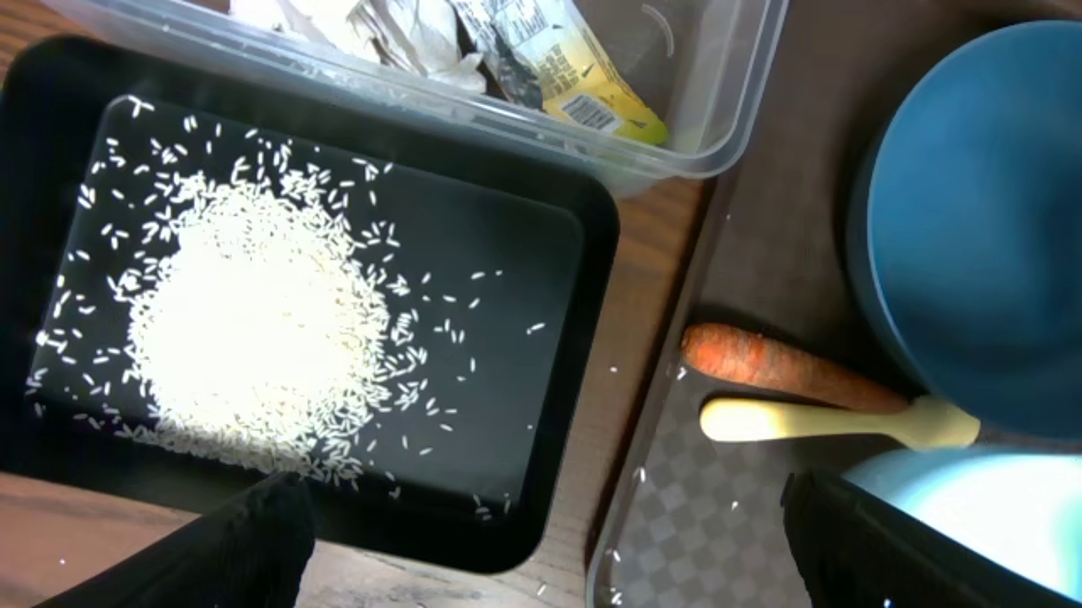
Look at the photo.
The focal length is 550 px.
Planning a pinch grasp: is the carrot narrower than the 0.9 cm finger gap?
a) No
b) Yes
a)

